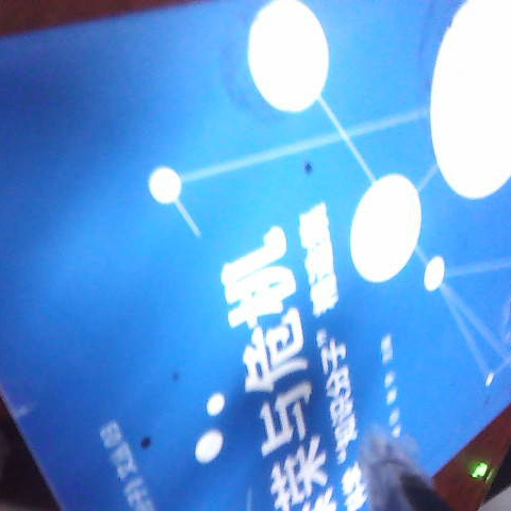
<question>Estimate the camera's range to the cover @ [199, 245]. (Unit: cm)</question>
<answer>9.3</answer>
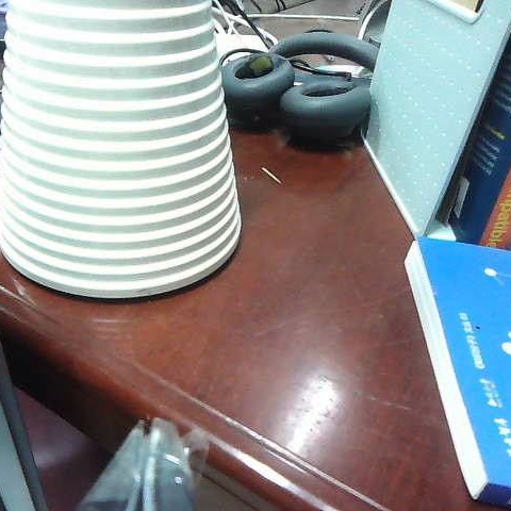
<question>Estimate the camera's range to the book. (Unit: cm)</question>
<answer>24.0</answer>
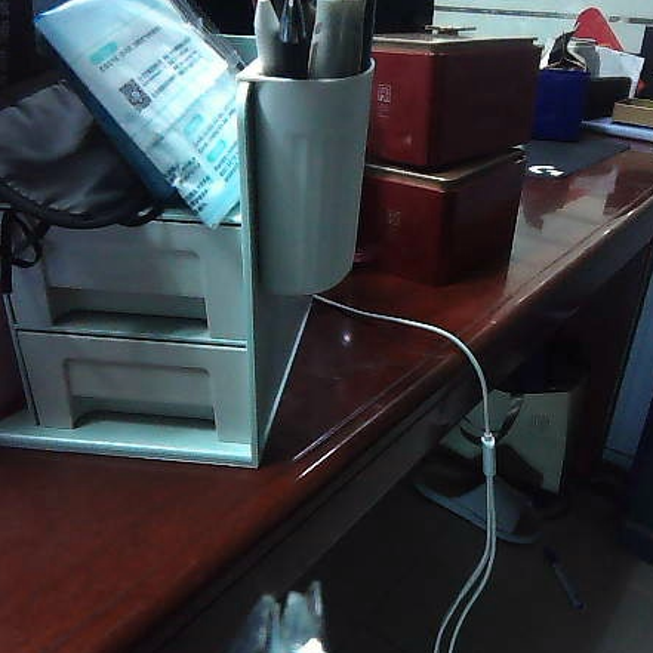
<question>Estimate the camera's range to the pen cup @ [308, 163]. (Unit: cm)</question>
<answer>28.9</answer>
